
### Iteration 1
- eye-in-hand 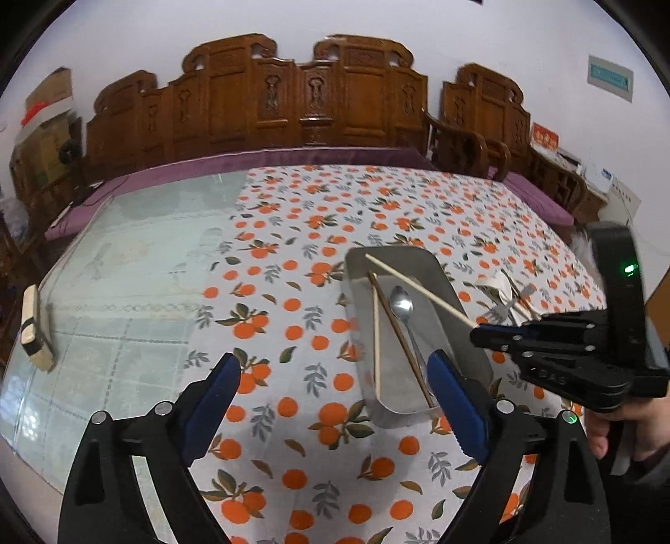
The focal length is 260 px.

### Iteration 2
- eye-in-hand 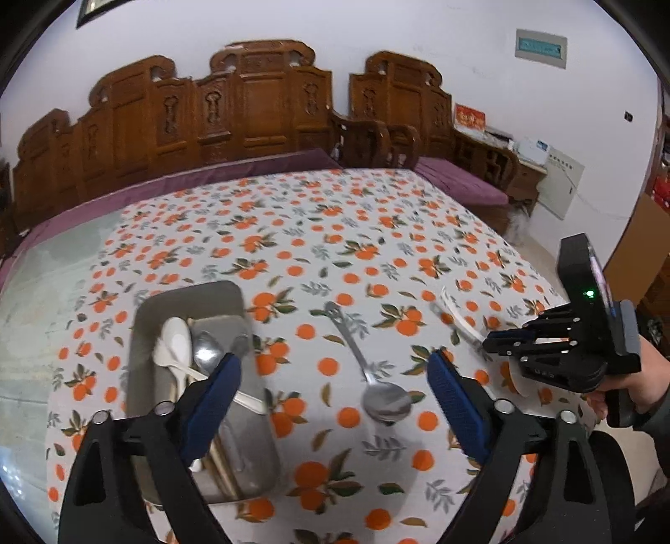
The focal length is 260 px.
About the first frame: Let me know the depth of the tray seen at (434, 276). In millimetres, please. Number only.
321
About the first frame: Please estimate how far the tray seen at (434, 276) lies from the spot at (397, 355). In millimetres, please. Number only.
118
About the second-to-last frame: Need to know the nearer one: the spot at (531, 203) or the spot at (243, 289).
spot at (243, 289)
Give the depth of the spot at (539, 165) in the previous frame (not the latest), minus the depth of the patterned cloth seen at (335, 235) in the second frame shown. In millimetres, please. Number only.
684
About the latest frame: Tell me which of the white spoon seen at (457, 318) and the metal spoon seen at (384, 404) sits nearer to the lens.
metal spoon
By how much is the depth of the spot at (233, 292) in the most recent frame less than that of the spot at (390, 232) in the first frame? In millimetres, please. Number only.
191
